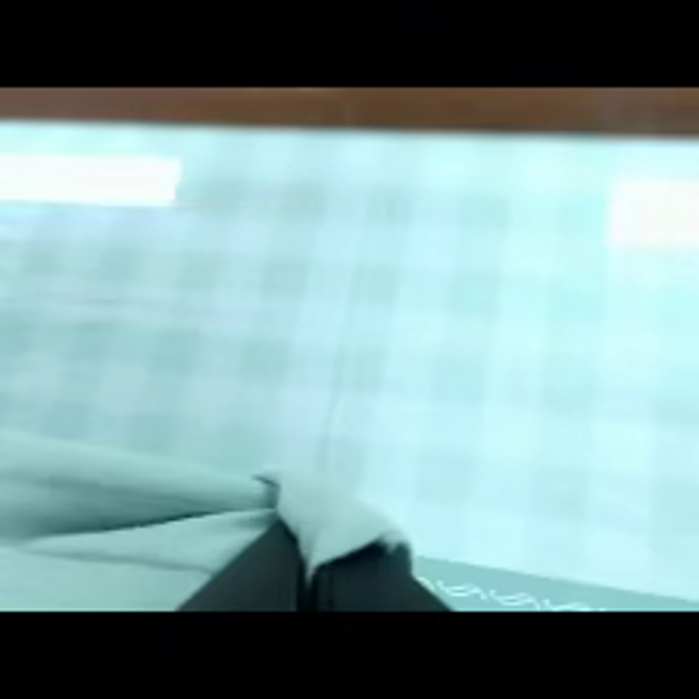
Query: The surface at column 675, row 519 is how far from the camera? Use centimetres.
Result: 46.7 cm
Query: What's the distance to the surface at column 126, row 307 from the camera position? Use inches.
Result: 24.1 in
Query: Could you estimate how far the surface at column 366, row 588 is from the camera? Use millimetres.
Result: 140 mm
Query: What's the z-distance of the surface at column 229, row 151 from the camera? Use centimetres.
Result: 65.7 cm
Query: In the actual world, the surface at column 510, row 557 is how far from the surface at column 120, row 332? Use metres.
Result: 0.358 m
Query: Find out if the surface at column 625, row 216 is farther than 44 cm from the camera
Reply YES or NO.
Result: YES
